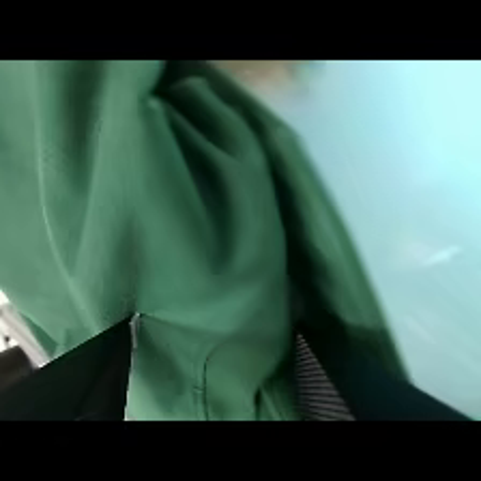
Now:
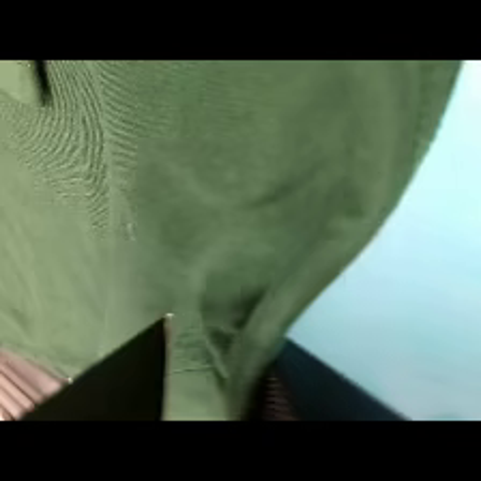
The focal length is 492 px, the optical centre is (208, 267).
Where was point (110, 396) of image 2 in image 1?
on the gripper
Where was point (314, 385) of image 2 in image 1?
on the gripper
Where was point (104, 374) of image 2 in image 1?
on the gripper
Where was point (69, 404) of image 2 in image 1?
on the gripper
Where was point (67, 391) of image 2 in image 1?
on the gripper
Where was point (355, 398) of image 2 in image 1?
on the gripper
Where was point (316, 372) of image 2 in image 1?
on the gripper
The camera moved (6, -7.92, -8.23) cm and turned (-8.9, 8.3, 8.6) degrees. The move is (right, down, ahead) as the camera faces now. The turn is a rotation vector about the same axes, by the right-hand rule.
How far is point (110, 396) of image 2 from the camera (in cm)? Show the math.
Same point in image 1: it moves with the camera, so can't triangulate
Depth by eye ~ 13.2 cm
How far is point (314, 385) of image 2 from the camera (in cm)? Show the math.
Same point in image 1: it moves with the camera, so can't triangulate
Depth by eye ~ 14.1 cm
